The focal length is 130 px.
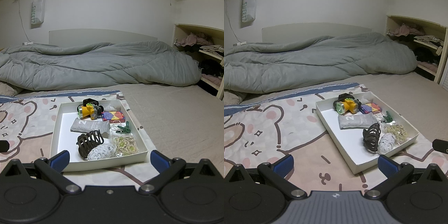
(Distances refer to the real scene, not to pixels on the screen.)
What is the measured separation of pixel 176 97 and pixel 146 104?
0.910 feet

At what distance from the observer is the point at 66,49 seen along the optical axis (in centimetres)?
95.0

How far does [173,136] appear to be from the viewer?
47.9 cm

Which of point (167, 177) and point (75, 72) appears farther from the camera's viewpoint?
point (75, 72)

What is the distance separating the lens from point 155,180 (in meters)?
0.059

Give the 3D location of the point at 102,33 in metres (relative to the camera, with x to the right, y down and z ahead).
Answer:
(-0.091, -0.792, 1.121)

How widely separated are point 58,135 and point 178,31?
167.7 cm

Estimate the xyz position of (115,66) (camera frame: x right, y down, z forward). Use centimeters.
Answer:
(2.1, -30.9, 83.9)

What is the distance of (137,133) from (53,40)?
4.030ft

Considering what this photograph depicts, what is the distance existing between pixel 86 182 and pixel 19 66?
85.3cm

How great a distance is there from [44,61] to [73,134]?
68.6cm

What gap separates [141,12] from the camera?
3.443 feet

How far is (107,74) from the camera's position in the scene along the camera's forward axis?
83.5 cm

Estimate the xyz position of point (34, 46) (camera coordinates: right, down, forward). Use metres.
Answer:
(-0.649, -0.560, 0.827)

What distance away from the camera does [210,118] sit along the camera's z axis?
1.999 feet

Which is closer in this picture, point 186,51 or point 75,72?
point 75,72

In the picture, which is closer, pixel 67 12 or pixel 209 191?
pixel 209 191

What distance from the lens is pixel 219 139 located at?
1.502 ft

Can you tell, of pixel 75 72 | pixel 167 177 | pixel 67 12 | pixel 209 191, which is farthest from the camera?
pixel 67 12

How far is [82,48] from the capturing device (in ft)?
3.316

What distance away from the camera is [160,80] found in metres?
0.911

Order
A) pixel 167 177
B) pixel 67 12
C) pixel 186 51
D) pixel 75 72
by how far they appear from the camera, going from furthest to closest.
pixel 186 51 → pixel 67 12 → pixel 75 72 → pixel 167 177

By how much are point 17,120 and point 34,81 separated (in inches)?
13.14
